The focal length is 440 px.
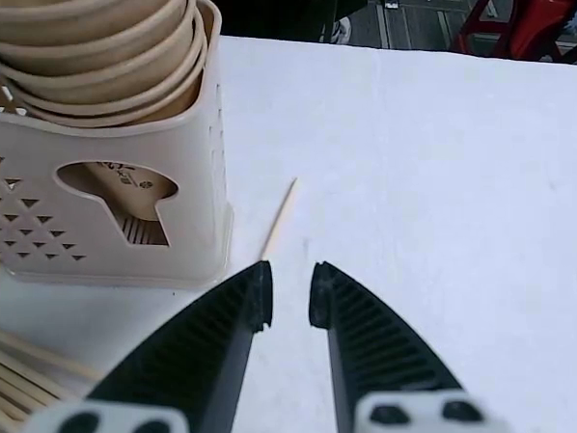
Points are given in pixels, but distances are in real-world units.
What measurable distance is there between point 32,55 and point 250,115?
24.7 centimetres

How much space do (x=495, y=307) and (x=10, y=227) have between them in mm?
293

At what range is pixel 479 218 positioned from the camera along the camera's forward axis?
33.0 centimetres

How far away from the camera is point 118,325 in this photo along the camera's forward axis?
27.3 centimetres

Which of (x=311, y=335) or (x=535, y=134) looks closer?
(x=311, y=335)

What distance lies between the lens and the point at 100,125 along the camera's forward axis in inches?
5.82

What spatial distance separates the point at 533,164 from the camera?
35.9 centimetres

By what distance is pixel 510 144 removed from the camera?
0.369m

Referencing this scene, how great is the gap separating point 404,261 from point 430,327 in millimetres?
47

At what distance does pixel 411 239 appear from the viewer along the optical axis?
12.48 inches

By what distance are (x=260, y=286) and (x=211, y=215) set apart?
10.2 cm

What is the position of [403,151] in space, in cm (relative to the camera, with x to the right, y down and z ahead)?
(9.4, -5.3, 35.7)

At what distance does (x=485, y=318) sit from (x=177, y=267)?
0.202 meters

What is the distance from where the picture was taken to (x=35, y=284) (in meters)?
0.282

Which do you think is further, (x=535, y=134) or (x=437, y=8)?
(x=437, y=8)

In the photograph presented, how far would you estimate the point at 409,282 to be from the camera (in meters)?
0.300

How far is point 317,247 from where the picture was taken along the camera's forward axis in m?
0.309

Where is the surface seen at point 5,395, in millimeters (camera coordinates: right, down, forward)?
(-158, 100, 245)

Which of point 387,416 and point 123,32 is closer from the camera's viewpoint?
point 387,416

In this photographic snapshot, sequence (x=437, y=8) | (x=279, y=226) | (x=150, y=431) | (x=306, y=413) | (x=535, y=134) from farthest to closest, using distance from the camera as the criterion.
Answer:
(x=437, y=8), (x=535, y=134), (x=279, y=226), (x=306, y=413), (x=150, y=431)

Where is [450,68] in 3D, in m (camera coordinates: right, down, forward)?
(0.151, -0.138, 0.410)

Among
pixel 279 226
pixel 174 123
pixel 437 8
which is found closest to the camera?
pixel 174 123

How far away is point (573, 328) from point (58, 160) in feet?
1.037
